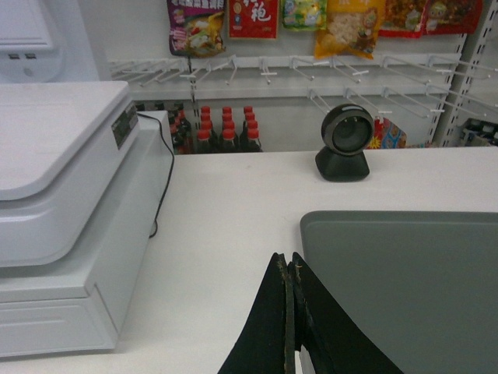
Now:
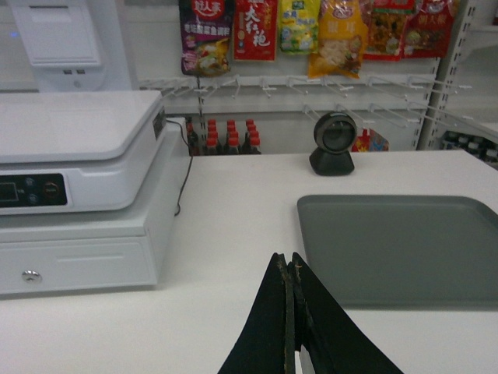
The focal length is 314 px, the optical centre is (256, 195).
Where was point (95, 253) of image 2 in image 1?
[22, 319]
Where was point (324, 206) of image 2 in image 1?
[333, 224]
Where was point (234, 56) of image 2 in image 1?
[230, 33]
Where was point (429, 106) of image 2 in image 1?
[450, 90]
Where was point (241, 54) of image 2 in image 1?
[238, 31]
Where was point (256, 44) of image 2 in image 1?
[255, 18]
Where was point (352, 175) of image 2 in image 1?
[366, 181]
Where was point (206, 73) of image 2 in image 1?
[198, 53]
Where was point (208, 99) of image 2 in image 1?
[201, 83]
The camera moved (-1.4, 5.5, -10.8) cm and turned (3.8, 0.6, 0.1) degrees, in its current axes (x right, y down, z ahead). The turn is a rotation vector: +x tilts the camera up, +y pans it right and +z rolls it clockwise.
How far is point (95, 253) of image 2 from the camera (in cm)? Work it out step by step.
Match in image 1: (22, 319)
Lens distortion: small
Corrected for the turn = (22, 319) rotated by (-3.8, -0.6, -0.1) degrees = (10, 345)
Shift in y = 345 - 253 = 92 px
Pixels from centre = 345 - 195 = 150 px
Depth = (focal length * move down - pixels from centre * move ahead) / shift = (314 * 5.5 - 150 * (-10.8)) / 92 = (1727 - (-1620)) / 92 = 3347 / 92 = 36.4 cm
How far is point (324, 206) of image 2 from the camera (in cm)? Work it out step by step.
Match in image 1: (333, 224)
Lens distortion: small
Corrected for the turn = (333, 224) rotated by (-3.8, -0.6, -0.1) degrees = (330, 245)
Shift in y = 245 - 206 = 39 px
Pixels from centre = 245 - 195 = 50 px
Depth = (focal length * move down - pixels from centre * move ahead) / shift = (314 * 5.5 - 50 * (-10.8)) / 39 = (1727 - (-540)) / 39 = 2267 / 39 = 58.1 cm
